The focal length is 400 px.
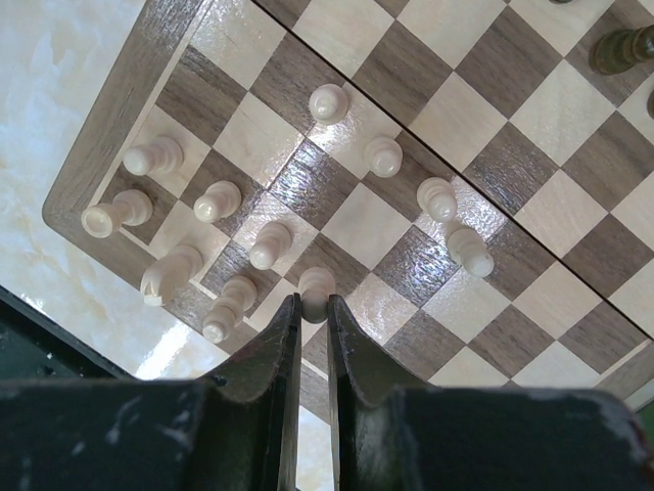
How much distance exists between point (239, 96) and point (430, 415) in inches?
6.49

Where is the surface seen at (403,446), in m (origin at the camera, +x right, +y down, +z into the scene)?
(0.007, 0.018, 0.037)

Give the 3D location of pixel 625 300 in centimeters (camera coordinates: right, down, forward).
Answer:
(13.9, 2.4, 18.3)

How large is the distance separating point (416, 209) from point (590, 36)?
93mm

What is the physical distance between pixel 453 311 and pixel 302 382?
0.285 ft

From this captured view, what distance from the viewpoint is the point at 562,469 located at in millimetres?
30

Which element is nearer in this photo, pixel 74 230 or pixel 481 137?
pixel 481 137

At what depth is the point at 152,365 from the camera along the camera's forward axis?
249 mm

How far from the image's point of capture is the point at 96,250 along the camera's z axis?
0.656ft

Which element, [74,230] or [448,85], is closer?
[448,85]

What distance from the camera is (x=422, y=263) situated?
187 millimetres

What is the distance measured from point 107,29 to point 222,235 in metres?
0.11

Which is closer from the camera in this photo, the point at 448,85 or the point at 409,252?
the point at 448,85

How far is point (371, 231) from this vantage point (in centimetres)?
18.4

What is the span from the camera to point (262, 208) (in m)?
0.18

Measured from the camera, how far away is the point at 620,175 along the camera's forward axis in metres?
0.17

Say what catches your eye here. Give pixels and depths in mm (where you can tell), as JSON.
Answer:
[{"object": "board", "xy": [360, 224], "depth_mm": 183}, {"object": "cream pawn", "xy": [315, 279]}]

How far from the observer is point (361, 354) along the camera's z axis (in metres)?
0.09
